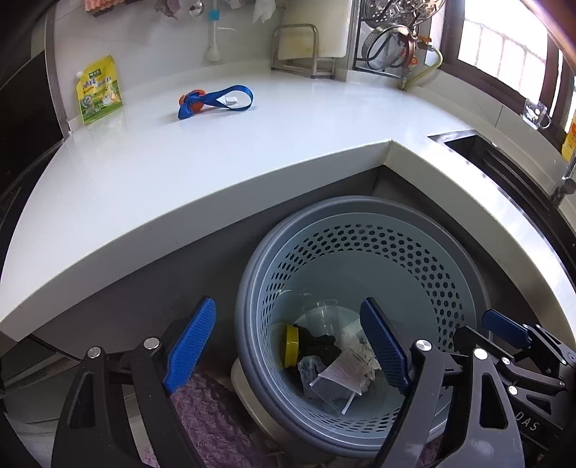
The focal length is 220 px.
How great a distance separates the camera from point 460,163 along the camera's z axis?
0.706 ft

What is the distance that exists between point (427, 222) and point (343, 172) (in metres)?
0.122

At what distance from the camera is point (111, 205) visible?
131mm

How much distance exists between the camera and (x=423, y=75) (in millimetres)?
490

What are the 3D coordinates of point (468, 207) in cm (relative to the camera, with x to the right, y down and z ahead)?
(19.1, -3.5, 17.4)

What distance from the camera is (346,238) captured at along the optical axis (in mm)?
283

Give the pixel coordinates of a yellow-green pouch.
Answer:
(98,94)

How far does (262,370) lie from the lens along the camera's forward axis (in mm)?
135

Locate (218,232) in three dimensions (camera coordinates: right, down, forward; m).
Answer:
(-0.058, -0.007, 0.176)

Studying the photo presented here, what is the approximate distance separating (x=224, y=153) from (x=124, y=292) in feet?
0.487

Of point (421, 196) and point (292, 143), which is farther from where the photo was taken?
point (421, 196)

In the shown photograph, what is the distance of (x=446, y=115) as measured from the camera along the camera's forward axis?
433 millimetres

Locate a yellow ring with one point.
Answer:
[291,345]

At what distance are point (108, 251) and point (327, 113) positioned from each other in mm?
288

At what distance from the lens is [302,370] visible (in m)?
0.295

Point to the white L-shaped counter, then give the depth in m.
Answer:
(216, 158), 0.169 m

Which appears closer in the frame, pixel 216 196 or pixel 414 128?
pixel 216 196

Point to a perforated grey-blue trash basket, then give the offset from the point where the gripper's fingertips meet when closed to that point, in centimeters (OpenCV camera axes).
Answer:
(464, 266), offset (20.9, -0.4, 6.7)

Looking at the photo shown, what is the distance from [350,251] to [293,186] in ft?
0.517

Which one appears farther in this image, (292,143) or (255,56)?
(255,56)

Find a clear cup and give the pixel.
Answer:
(324, 315)

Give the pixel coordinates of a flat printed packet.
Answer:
(347, 369)

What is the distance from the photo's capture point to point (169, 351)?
6.6 centimetres
